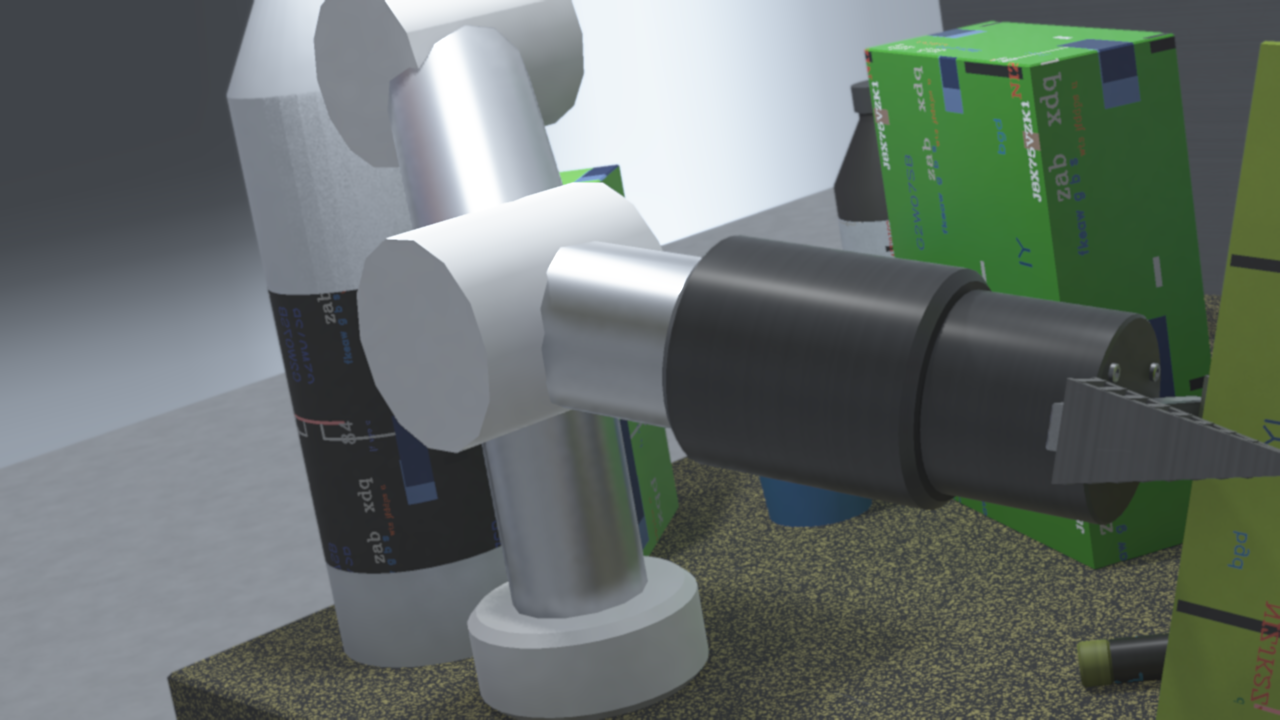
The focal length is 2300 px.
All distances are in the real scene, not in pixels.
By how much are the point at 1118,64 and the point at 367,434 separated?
0.319 m

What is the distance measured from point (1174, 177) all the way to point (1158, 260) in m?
0.032

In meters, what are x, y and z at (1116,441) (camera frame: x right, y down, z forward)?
(0.113, 0.019, 0.545)

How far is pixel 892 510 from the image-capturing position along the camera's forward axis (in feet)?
3.303

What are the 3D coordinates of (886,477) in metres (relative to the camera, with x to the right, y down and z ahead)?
(0.066, 0.032, 0.618)

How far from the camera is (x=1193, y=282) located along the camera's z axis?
0.885m

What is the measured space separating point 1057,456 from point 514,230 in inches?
7.92

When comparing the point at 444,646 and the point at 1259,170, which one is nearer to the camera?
the point at 1259,170

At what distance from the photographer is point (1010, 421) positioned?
59.5 centimetres

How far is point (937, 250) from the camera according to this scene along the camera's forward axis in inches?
37.79

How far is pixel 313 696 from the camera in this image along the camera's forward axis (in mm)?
904

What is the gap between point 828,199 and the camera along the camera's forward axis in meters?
6.884

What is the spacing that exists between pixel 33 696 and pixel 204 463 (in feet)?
4.408

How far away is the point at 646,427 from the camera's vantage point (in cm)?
102.0

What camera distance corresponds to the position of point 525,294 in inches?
26.31

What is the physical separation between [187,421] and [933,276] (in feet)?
16.382

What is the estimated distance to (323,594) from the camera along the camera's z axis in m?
4.012

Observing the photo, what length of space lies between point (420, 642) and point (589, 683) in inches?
4.46

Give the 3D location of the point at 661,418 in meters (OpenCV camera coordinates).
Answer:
(0.006, 0.017, 0.664)

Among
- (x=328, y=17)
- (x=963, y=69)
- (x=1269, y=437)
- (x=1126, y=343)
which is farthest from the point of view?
(x=963, y=69)

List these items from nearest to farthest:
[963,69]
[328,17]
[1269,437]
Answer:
[1269,437] < [328,17] < [963,69]

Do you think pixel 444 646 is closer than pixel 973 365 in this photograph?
No
